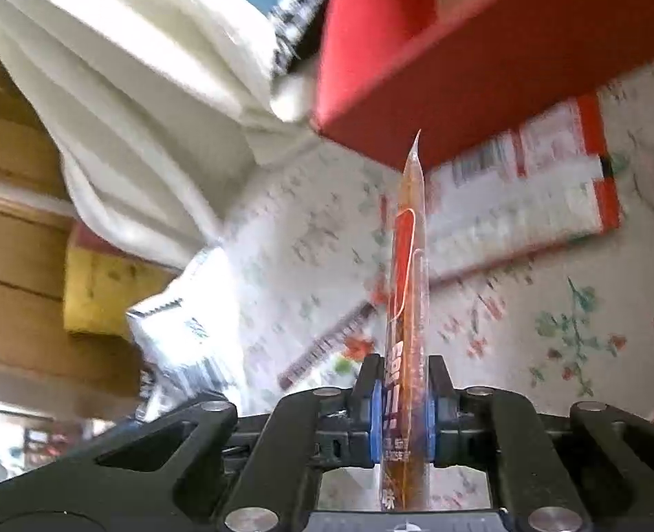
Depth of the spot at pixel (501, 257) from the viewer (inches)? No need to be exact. 8 in.
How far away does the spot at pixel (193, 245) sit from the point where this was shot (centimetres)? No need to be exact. 57 cm.
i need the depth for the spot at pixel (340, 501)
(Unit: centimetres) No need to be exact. 26 cm.
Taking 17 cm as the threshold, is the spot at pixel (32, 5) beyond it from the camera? Yes.
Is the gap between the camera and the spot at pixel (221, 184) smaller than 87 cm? Yes.
